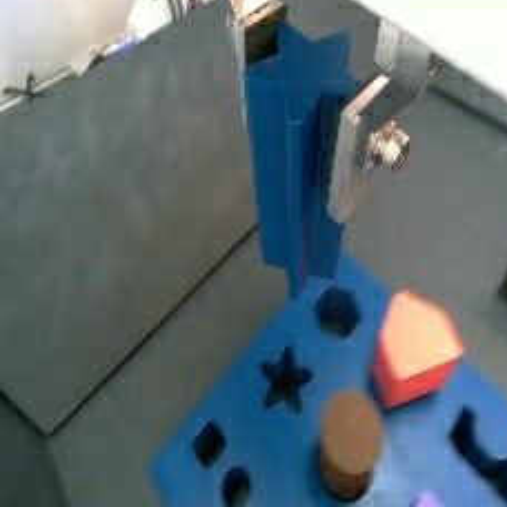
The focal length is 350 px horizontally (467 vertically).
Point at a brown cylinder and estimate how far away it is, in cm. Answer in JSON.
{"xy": [352, 425], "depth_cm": 22.7}
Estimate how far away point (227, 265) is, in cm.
42.3
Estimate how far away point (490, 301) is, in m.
0.382
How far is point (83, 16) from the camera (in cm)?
78.8
